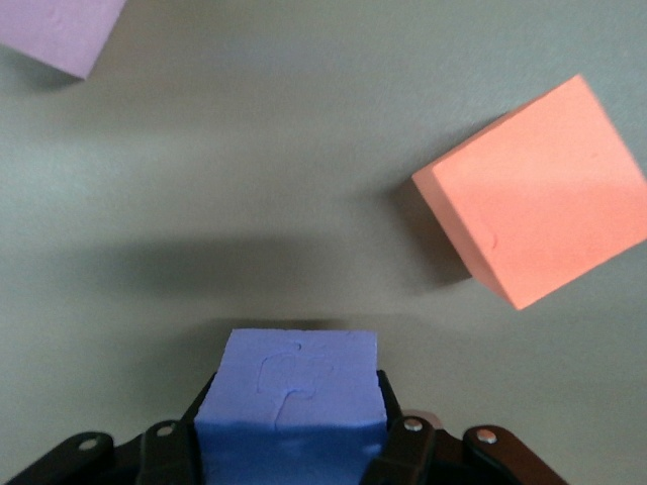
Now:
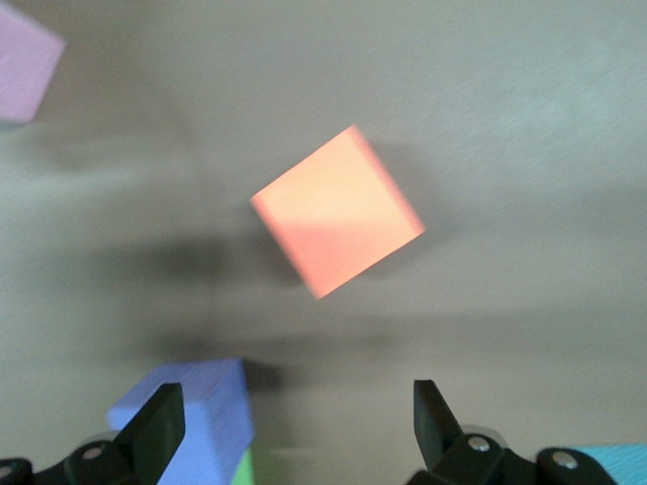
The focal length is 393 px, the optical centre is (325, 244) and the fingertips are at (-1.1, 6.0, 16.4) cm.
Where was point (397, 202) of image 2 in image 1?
[640, 180]
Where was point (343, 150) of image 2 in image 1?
[566, 107]
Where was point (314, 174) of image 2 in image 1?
[521, 140]
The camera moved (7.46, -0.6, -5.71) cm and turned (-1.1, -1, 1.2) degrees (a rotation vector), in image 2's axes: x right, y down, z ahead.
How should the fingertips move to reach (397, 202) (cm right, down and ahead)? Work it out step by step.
In image 1: (640, 180)
Lens distortion: small
With the camera's turn undone = (640, 180) rotated by (1.1, 1, -1.2) degrees = (651, 164)
Disparity in x = 651 - 397 = 254 px
Pixels from centre = 651 - 325 = 326 px
Depth = (focal length * move right - pixels from centre * move ahead) / disparity = (393 * 7.46 - 326 * (-5.71)) / 254 = (2931.78 - (-1861.46)) / 254 = 4793.24 / 254 = 18.9 cm
Right of the camera = (x - centre x) * depth / focal length = (397 - 325) * 18.9 / 393 = 3.5 cm
Down from the camera = (y - centre y) * depth / focal length = (202 - 244) * 18.9 / 393 = -2.0 cm
From the fingertips = (right, down, depth) - fingertips = (3.5, -2.0, 18.9) - (-1.1, 6.0, 16.4) = (4.6, -8.0, 2.5) cm
Is that point where the fingertips would close? no
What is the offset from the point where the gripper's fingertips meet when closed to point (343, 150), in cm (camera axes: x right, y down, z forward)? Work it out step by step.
In image 1: (566, 107)
Lens distortion: small
With the camera's turn undone = (566, 107) rotated by (1.1, 1, -1.2) degrees = (574, 92)
Disparity in x = 574 - 343 = 231 px
Pixels from centre = 574 - 325 = 249 px
Depth = (focal length * move right - pixels from centre * move ahead) / disparity = (393 * 7.46 - 249 * (-5.71)) / 231 = (2931.78 - (-1421.79)) / 231 = 4353.57 / 231 = 18.8 cm
Right of the camera = (x - centre x) * depth / focal length = (343 - 325) * 18.8 / 393 = 0.9 cm
Down from the camera = (y - centre y) * depth / focal length = (150 - 244) * 18.8 / 393 = -4.5 cm
From the fingertips = (right, down, depth) - fingertips = (0.9, -4.5, 18.8) - (-1.1, 6.0, 16.4) = (2.0, -10.5, 2.4) cm
Is that point where the fingertips would close? no
